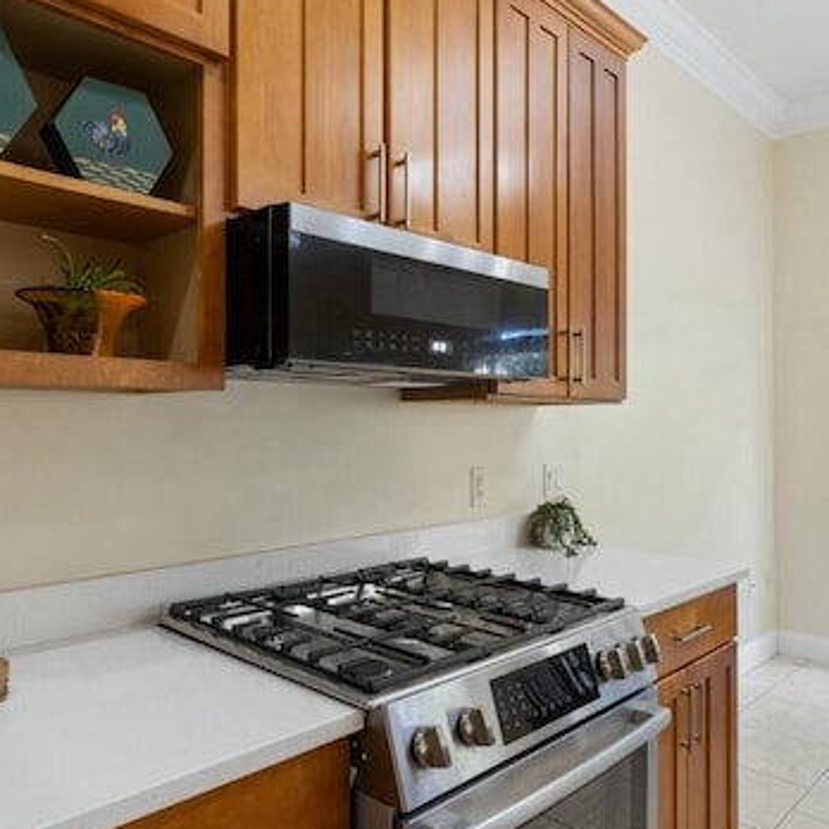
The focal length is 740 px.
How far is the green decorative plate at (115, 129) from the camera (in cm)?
125.7
